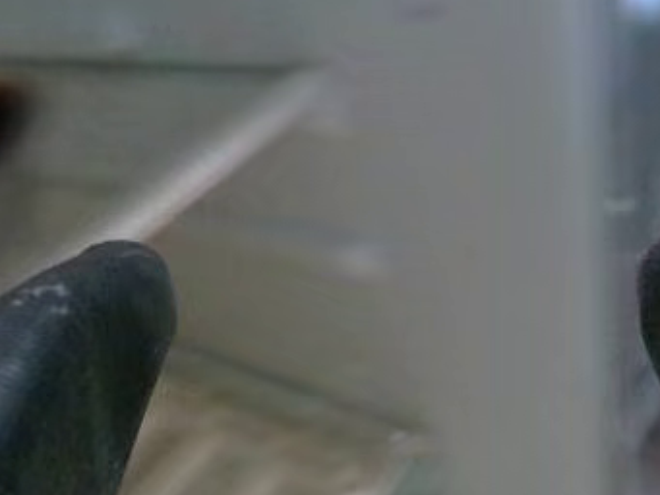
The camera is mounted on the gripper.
What distance is point (x=552, y=279) from the camera at in mm?
257
What distance separates point (x=273, y=376) from point (x=554, y=416) in mm?
126
What's the distance to point (x=229, y=379) from the camera position in mm?
357
Could you estimate how far point (x=273, y=376) is from the camera in mm?
357
At what distance from the camera does point (x=539, y=74) appear in mm?
216
How much is the distance from point (x=419, y=412) to point (x=539, y=74) in mm?
172
So how far away from us is point (x=626, y=488) in this picture in mm?
303
